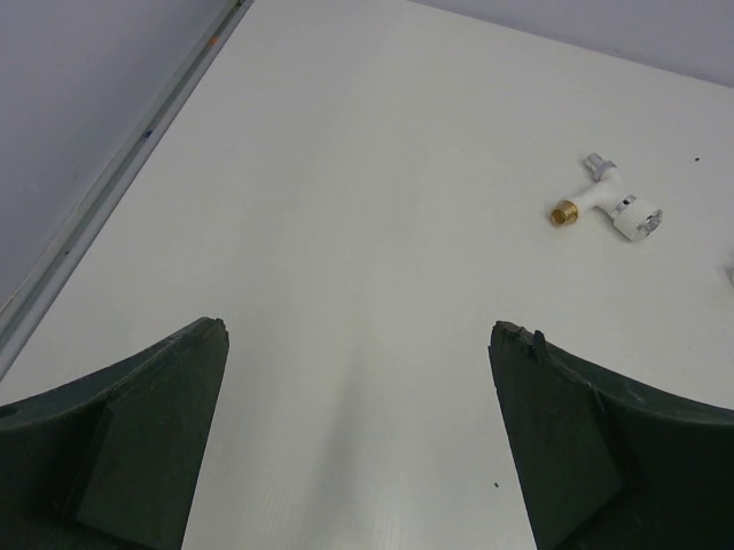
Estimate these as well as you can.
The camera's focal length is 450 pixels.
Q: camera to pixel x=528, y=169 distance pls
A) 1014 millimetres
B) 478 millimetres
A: B)
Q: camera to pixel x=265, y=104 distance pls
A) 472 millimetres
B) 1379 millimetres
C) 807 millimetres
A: A)
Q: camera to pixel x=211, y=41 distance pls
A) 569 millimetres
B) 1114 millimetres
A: A)
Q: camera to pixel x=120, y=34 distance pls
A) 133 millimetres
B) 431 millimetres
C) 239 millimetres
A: B)
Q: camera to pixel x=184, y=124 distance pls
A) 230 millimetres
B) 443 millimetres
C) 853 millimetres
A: B)
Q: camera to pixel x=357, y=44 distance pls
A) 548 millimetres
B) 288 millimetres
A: A)
